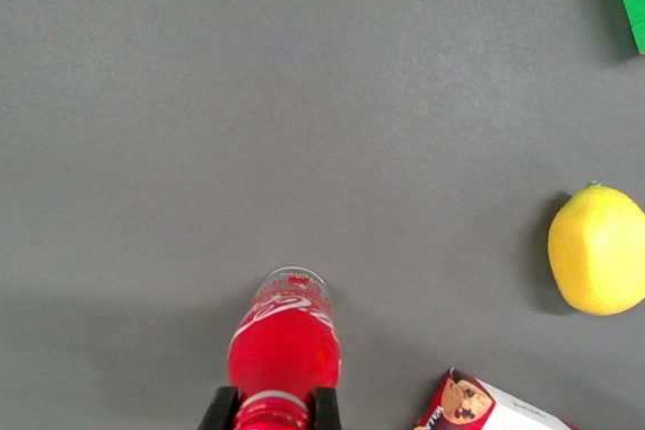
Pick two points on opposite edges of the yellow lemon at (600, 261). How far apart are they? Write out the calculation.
True size ~ 8.2 cm
Edges: (600, 184), (600, 315)
Size in the image = 315 - 184 = 131 px
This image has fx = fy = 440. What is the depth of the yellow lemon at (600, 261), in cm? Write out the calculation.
Depth = focal length * true size / size in the image = 440 * 8.2 / 131 = 27.5 cm
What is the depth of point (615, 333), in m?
0.31
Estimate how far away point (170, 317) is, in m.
0.30
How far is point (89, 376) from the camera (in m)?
0.31
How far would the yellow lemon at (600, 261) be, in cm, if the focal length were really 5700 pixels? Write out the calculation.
Depth = focal length * true size / size in the image = 5700 * 8.2 / 131 = 356.8 cm
